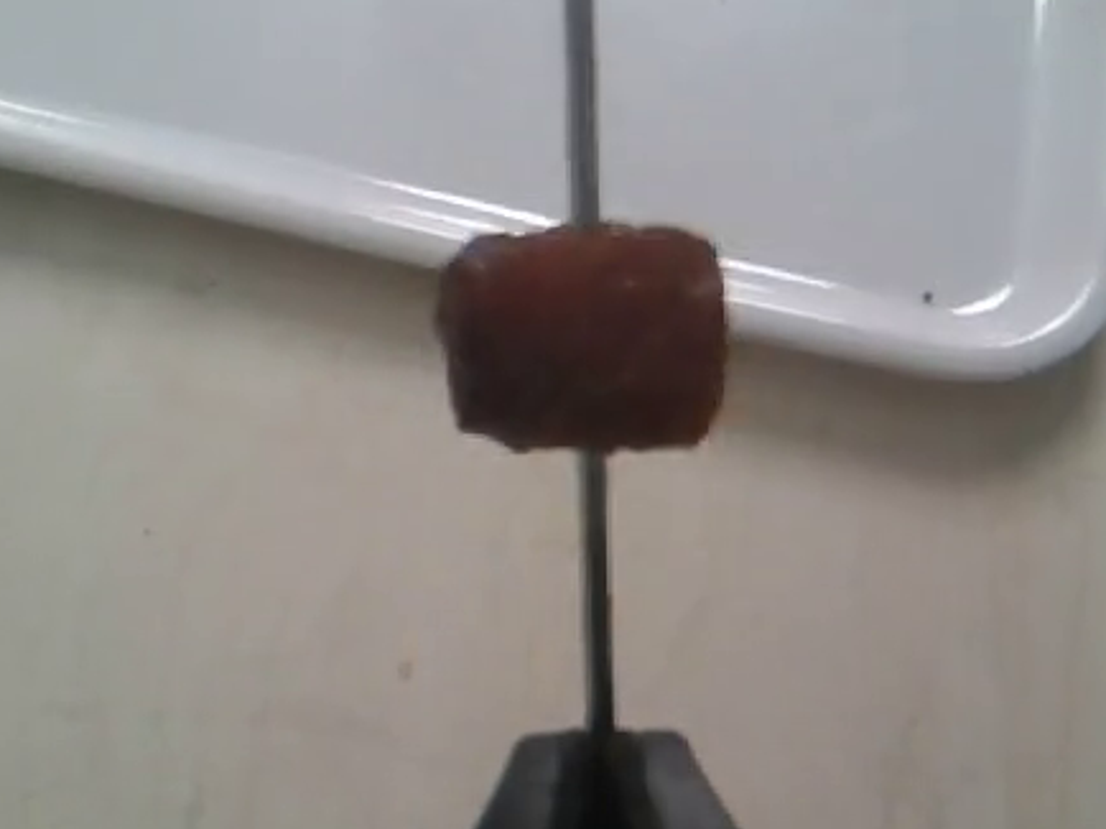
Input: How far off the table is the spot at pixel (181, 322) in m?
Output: Around 0.000 meters.
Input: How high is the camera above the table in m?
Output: Around 0.199 meters.
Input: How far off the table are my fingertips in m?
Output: Around 0.076 meters.
